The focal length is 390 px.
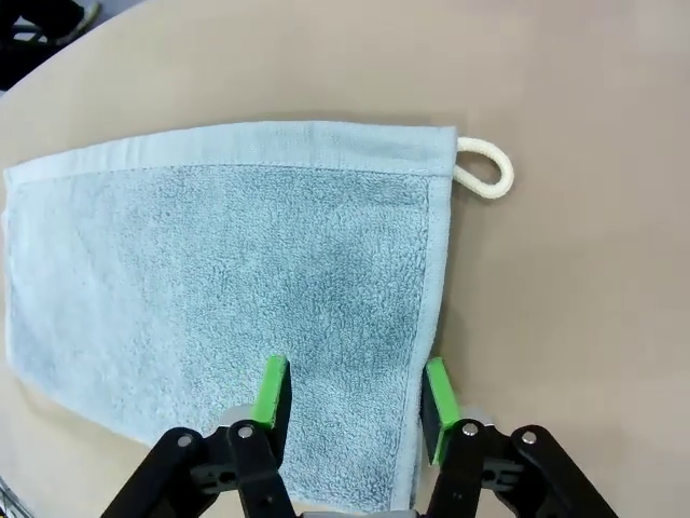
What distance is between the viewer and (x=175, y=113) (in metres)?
0.173

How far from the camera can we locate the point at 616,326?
128 millimetres

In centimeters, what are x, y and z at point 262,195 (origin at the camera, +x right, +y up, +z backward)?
(-3.5, 3.0, -15.6)

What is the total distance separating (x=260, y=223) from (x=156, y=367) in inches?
4.20

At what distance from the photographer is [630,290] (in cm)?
12.3

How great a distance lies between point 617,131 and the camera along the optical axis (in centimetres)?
11.4

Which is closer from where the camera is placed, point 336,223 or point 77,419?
point 336,223

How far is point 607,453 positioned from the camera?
0.136m

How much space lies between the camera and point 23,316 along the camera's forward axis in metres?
0.249

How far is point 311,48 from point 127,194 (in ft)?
0.397

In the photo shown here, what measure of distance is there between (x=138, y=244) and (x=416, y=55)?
6.35 inches

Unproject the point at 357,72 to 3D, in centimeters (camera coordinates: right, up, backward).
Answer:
(0.4, 7.7, -14.2)

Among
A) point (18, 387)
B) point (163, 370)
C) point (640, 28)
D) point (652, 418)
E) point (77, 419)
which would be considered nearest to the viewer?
point (640, 28)

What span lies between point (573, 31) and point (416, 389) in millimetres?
153

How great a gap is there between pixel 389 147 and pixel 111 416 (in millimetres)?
243

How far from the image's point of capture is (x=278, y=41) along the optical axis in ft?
0.489

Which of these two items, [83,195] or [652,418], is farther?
[83,195]

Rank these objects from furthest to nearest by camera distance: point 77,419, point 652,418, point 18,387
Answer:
point 18,387
point 77,419
point 652,418

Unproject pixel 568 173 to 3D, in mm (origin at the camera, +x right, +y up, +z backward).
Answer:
(81, 35, -124)

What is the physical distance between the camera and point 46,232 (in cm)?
22.0

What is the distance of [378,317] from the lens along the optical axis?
0.148m

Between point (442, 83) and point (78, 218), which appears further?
point (78, 218)

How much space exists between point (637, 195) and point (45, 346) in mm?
382
